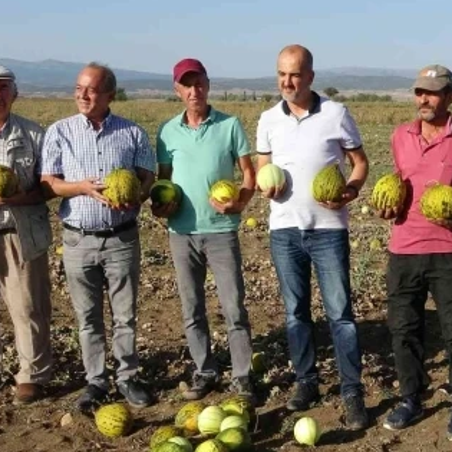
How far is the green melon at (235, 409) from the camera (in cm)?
690.4
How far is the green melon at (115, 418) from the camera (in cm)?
696.5
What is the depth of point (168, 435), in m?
6.527
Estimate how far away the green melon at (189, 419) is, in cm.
690.2
